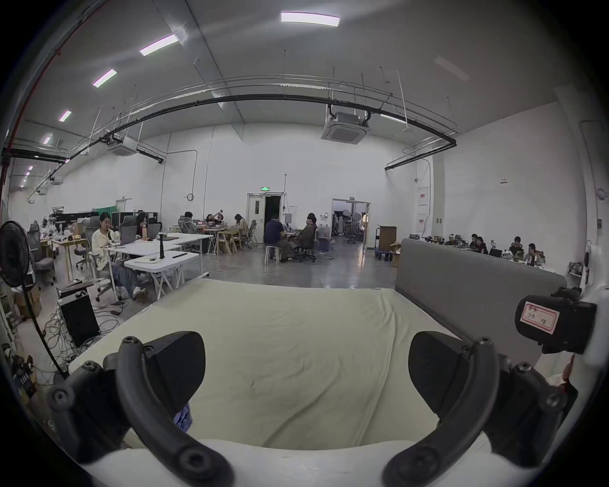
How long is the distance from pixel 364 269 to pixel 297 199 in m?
4.119

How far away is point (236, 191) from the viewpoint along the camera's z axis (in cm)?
690.7

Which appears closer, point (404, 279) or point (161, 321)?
point (161, 321)

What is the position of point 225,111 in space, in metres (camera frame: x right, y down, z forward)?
(-2.597, -4.385, 4.527)

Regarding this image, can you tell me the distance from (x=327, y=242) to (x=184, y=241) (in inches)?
196.92

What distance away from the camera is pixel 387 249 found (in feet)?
18.206

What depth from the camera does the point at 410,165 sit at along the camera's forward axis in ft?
23.542

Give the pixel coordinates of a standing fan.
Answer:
[15, 256]

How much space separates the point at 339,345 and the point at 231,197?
7.313 m

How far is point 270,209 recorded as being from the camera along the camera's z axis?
713.7 cm

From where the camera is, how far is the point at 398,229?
7.557 metres

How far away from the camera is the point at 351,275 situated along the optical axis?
3.963 meters

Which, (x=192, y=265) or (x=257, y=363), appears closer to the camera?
(x=257, y=363)

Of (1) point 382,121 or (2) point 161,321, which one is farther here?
(1) point 382,121

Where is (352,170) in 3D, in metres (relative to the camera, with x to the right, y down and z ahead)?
(2.012, -3.142, 7.120)

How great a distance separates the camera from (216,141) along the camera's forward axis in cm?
650.1

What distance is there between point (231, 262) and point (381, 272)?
375.5 cm

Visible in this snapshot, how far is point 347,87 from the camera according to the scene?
3.748m
